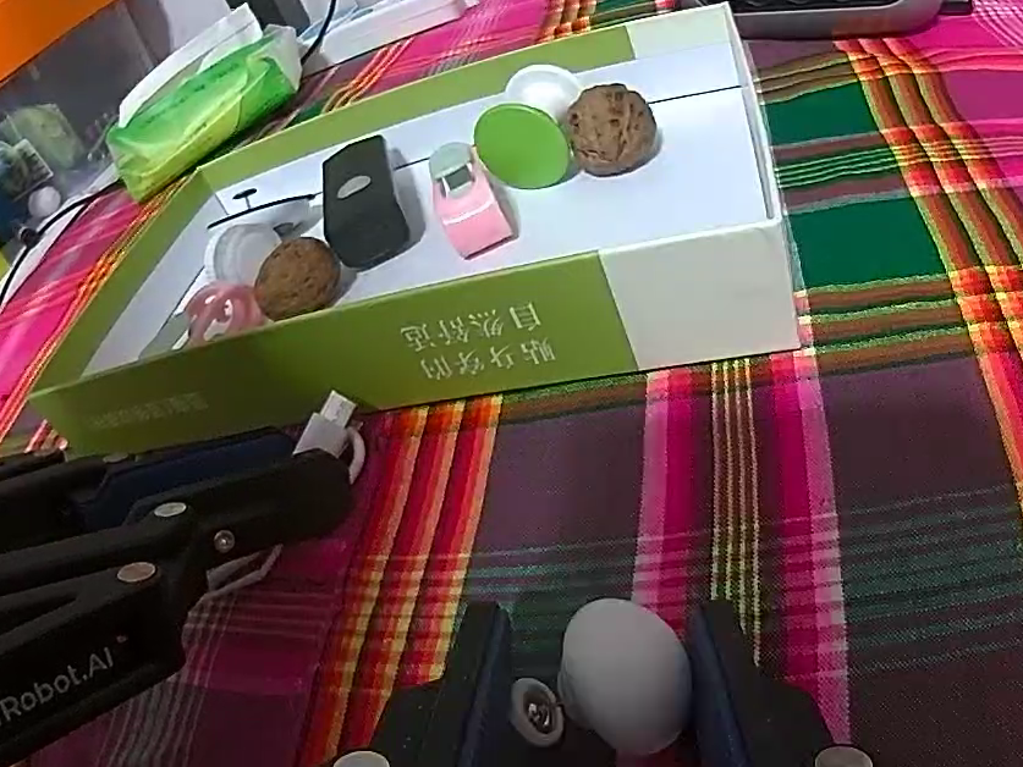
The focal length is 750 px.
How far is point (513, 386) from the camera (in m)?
0.180
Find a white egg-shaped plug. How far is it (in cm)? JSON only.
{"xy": [628, 674], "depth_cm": 10.6}
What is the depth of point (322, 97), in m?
0.407
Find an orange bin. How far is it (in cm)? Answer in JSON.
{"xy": [23, 9], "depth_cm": 41.5}
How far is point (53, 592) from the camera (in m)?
0.097
